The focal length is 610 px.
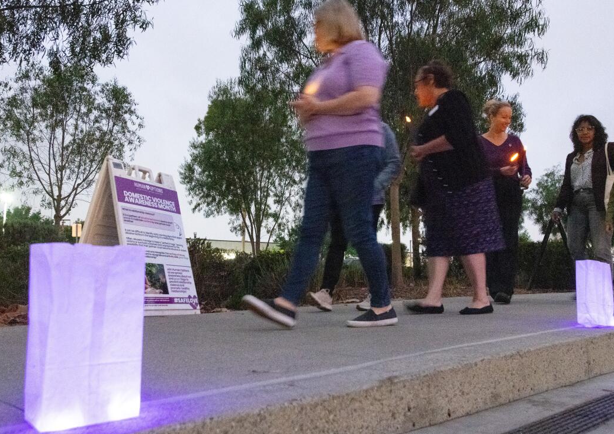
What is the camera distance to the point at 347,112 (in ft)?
11.8

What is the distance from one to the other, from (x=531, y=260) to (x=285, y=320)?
38.7ft

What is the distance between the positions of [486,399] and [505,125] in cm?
411

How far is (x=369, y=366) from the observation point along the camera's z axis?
101 inches

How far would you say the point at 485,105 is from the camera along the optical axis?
651cm

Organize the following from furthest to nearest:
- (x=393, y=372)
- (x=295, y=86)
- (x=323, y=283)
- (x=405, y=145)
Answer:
(x=295, y=86) > (x=405, y=145) > (x=323, y=283) > (x=393, y=372)

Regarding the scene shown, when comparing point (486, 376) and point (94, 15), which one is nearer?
point (486, 376)

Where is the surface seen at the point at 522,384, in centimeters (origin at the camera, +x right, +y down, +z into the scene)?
(106, 82, 301)

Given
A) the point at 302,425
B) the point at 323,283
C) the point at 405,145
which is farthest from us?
the point at 405,145

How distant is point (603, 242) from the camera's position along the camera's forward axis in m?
6.30

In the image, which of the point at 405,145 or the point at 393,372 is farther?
the point at 405,145

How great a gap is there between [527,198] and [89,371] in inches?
2263

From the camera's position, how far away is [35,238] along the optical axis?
16723 mm

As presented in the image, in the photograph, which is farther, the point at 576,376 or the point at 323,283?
the point at 323,283

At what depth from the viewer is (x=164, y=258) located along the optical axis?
582 cm

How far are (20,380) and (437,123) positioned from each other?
360 centimetres

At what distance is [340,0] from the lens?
12.5 feet

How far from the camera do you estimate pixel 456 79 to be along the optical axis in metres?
14.3

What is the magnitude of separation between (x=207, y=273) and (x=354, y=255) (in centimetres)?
1375

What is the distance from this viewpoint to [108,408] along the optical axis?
173cm

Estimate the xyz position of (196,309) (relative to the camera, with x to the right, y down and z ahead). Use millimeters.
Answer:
(-1054, 876, 5875)

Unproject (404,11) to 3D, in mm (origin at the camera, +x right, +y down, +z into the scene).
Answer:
(2245, -4743, 14044)

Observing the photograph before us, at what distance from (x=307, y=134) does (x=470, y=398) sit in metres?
1.83
